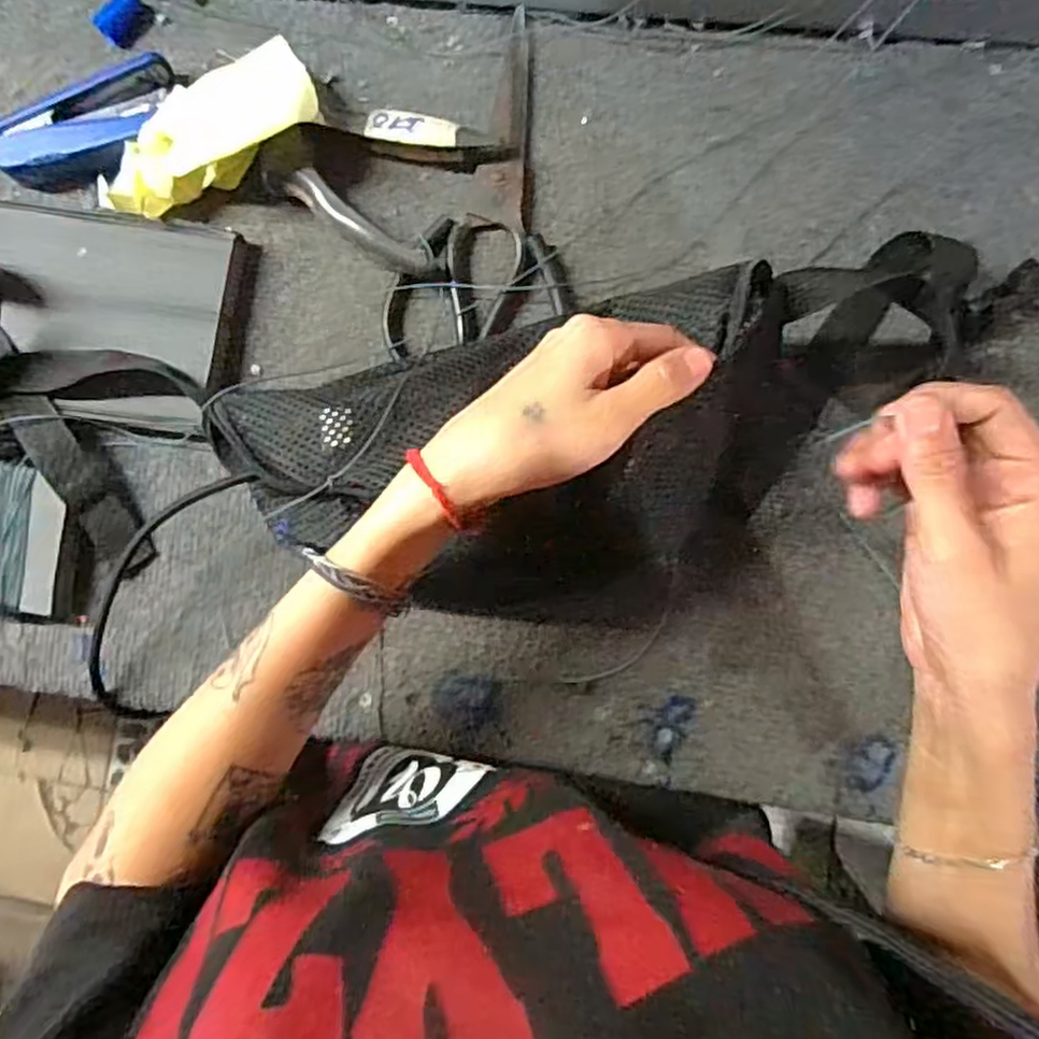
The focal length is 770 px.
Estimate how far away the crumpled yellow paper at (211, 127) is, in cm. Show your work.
Edge pixels: (105, 208), (302, 61)
True size ≈ 13.2 cm
Size in pixels = √((302 - 105)² + (208 - 61)²) = 246 px
Distance from the camera = focal length × true size / size in pixels = 770 × 13.2 / 246 = 41.3 cm
